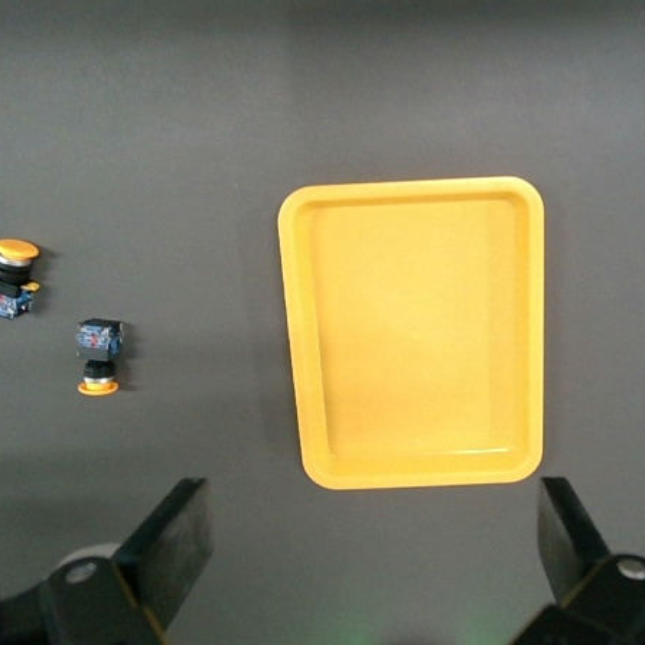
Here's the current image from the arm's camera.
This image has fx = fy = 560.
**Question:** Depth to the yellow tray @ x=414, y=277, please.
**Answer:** 59.9 centimeters.

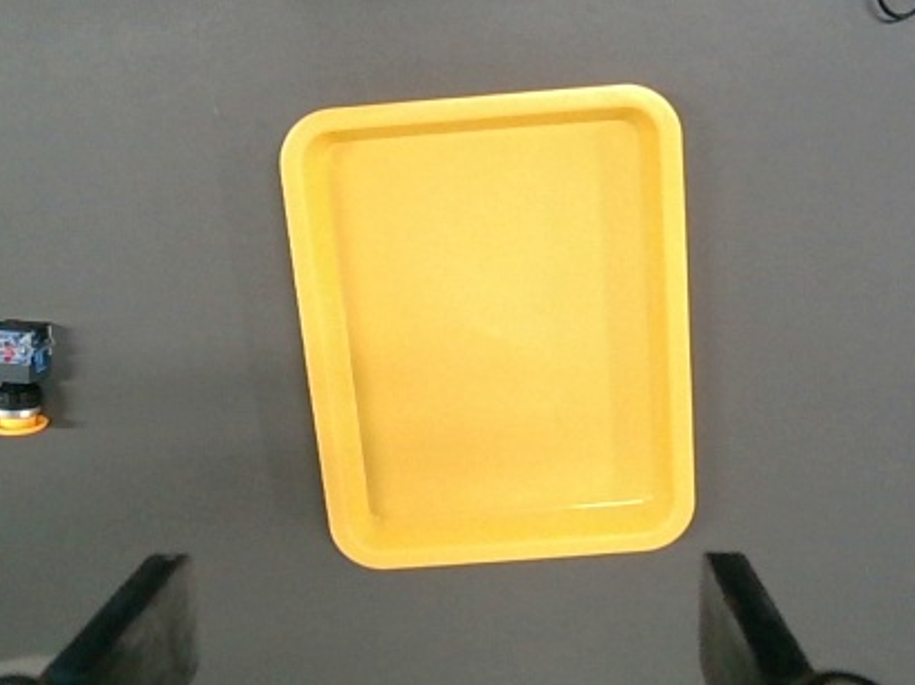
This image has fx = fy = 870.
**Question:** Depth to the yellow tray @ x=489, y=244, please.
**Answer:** 61.0 centimeters.

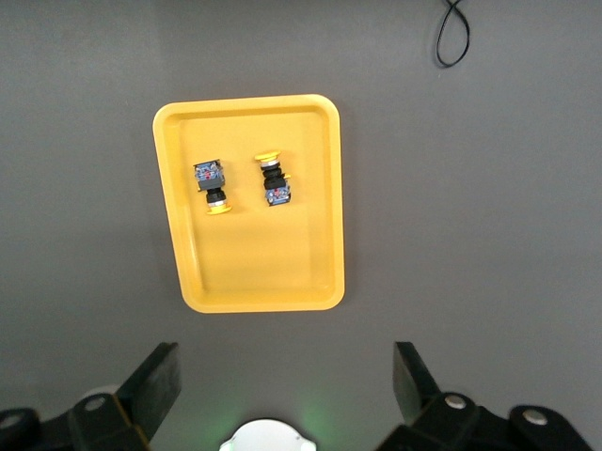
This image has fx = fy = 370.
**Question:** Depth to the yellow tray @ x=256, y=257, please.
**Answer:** 60.3 centimeters.

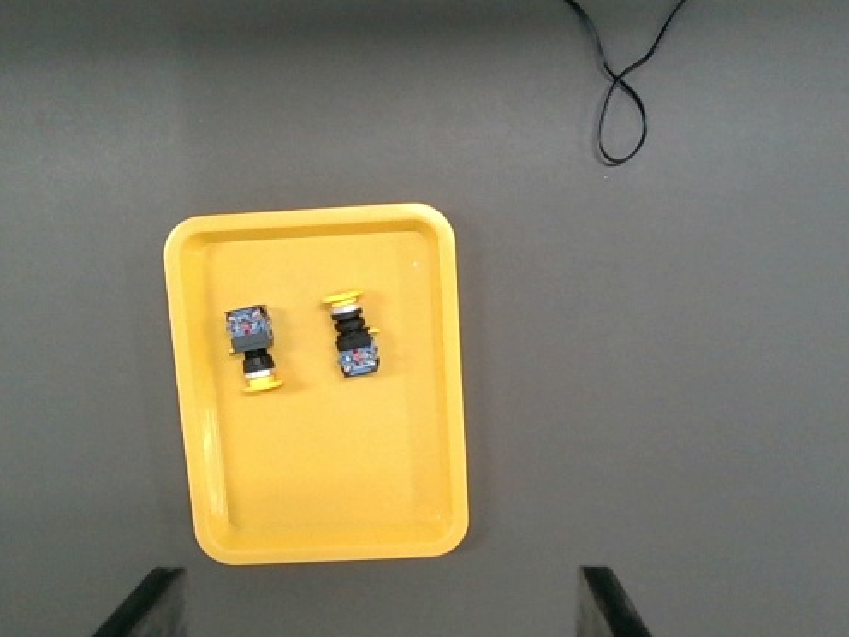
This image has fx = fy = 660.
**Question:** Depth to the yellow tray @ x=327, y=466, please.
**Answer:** 65.7 centimeters.

